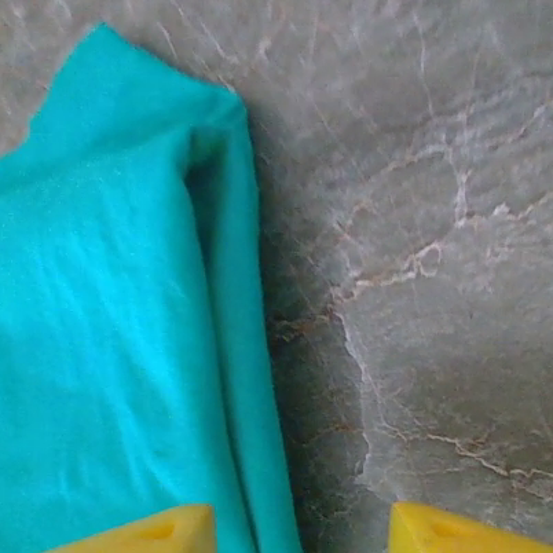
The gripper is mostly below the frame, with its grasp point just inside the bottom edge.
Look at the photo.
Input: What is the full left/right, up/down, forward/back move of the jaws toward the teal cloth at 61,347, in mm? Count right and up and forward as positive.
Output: (-62, 7, 53)
